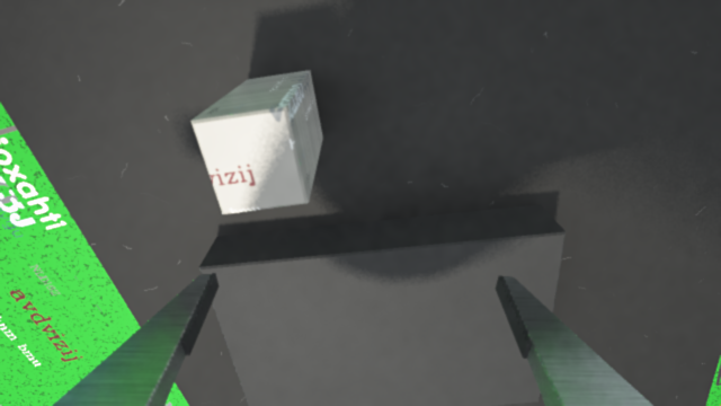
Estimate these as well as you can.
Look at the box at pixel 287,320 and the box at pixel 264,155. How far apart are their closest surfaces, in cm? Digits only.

4.1

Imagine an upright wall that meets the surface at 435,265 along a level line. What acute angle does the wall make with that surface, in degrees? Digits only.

90

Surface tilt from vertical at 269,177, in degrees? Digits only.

90

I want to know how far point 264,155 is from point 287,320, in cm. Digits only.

9.8

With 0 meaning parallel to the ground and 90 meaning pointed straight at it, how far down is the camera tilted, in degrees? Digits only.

63

